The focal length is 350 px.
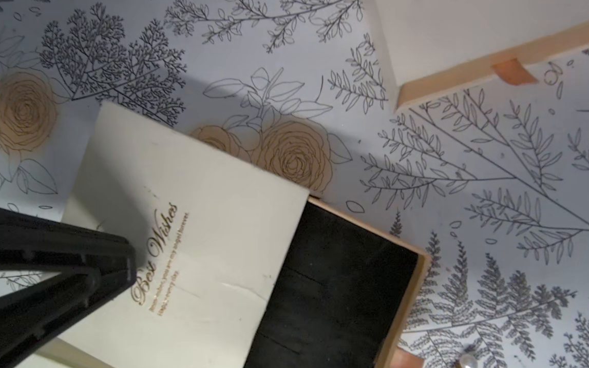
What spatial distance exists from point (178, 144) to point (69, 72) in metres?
0.098

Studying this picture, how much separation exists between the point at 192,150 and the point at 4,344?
7.9 centimetres

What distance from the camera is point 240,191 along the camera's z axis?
13.6 cm

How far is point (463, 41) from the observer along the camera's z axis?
0.122 m

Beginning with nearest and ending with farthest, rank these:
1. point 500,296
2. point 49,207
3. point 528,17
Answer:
point 528,17
point 500,296
point 49,207

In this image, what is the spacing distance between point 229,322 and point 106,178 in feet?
0.240

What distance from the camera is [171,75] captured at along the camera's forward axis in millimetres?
186

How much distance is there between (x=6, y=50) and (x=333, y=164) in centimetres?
18.5

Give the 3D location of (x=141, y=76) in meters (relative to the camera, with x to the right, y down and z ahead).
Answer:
(-0.076, -0.050, 0.189)

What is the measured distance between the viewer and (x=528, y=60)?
5.52 inches

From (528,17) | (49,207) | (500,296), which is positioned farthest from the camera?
(49,207)

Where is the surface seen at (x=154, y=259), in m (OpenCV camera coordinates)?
(-0.054, 0.029, 0.141)

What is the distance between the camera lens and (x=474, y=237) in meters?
0.148

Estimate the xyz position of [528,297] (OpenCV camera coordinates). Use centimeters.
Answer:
(10.4, 4.7, 14.1)

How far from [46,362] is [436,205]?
6.98 inches

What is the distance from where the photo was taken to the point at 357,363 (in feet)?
0.445

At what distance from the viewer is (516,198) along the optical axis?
145mm

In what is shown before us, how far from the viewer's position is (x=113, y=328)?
0.468 feet

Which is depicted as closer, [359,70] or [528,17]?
[528,17]

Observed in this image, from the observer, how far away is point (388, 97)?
150mm

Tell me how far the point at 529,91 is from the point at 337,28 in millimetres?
91

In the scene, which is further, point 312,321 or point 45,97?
point 45,97
